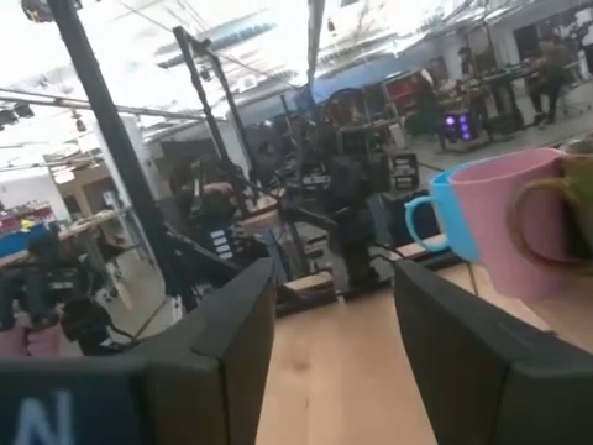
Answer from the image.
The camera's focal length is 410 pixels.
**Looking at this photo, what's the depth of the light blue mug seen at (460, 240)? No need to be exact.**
410 mm

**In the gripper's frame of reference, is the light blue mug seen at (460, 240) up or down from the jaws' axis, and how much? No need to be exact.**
106 mm down

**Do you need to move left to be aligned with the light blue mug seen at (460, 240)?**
No

